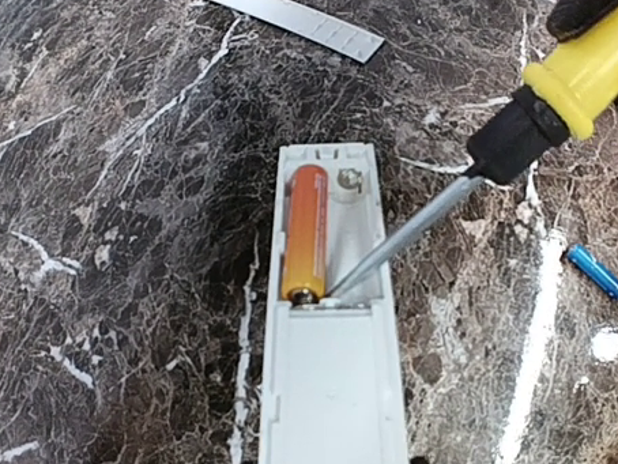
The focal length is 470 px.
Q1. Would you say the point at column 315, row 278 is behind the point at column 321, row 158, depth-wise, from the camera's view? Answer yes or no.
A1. no

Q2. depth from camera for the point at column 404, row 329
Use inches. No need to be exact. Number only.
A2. 9

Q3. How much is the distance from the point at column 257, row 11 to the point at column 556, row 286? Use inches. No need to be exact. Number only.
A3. 11

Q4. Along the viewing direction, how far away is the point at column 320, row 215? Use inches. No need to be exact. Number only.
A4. 5

